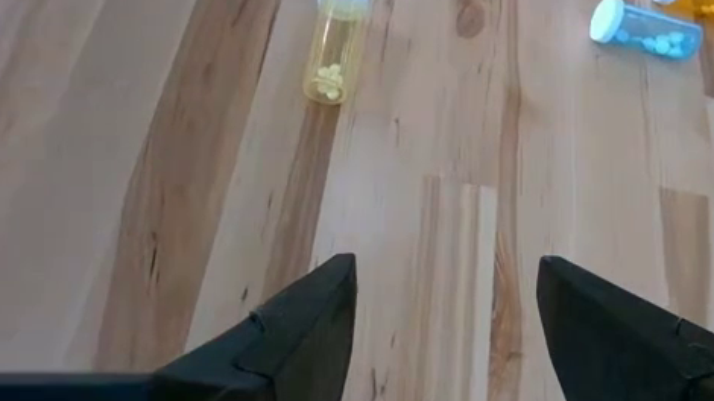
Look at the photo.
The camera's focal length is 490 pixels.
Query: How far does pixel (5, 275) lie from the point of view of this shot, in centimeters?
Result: 22.0 cm
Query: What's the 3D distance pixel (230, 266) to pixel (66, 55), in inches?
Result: 5.4 in
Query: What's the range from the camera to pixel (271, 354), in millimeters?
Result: 64 mm
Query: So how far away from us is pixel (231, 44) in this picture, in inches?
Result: 10.5 in
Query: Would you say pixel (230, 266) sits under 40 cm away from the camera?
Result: yes
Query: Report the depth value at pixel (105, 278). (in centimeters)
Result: 22.2 cm
